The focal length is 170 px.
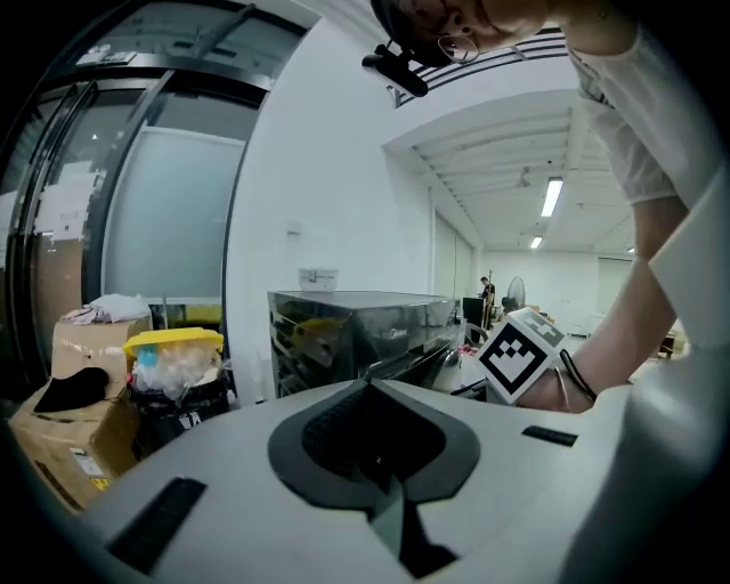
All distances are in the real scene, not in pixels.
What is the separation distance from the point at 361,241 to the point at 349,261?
0.698 feet

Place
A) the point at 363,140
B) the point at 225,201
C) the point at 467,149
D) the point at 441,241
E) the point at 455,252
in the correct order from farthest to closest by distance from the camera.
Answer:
the point at 455,252 → the point at 441,241 → the point at 467,149 → the point at 363,140 → the point at 225,201

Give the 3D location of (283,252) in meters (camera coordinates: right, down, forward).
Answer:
(-0.499, -0.253, 0.981)

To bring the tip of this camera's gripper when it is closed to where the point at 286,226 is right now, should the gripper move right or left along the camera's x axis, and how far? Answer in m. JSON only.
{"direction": "left", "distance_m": 0.489}

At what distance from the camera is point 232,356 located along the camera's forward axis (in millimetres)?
808

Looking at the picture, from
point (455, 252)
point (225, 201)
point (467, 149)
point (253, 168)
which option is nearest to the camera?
point (253, 168)

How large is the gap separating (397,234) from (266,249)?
1310mm

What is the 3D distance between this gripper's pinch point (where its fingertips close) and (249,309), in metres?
1.014

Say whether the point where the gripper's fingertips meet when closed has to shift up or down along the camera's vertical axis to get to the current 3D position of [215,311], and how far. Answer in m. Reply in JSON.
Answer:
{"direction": "down", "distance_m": 0.094}

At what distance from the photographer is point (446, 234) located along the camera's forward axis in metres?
3.146

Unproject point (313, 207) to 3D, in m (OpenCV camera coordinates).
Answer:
(-0.349, -0.589, 1.065)

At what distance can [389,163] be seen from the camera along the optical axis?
1.525 meters

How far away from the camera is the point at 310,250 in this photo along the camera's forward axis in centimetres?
111.2

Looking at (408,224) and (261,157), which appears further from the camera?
(408,224)

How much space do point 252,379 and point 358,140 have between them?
2.020m

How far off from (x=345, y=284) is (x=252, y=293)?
68.3cm

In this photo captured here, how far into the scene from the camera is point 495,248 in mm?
4415

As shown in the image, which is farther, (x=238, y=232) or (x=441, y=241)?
(x=441, y=241)

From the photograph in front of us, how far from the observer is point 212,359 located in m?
0.553

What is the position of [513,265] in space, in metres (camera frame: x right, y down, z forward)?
(4.267, -0.820, 3.970)

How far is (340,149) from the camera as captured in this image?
1.116m

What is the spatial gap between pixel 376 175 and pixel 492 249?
16.028 ft

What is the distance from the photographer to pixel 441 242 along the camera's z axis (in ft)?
9.888

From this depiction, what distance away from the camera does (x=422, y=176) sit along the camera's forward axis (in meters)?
2.026

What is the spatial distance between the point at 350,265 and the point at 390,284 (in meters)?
0.575

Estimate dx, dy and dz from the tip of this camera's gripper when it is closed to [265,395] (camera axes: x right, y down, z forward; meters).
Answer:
(-0.647, 0.601, 0.809)

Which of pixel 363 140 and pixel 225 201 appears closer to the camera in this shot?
pixel 225 201
